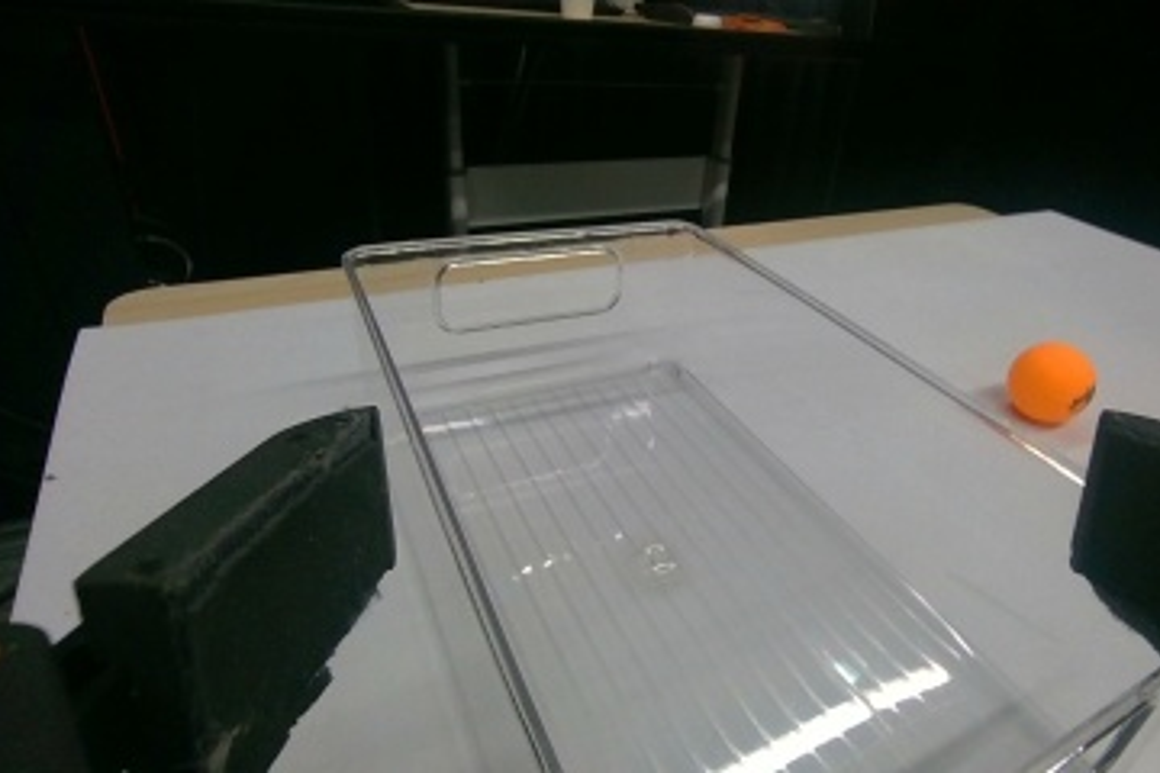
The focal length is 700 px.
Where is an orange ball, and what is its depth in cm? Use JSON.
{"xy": [1052, 375], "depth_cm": 34.4}
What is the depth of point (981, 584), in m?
0.265
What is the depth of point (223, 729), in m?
0.057
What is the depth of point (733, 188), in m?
1.962
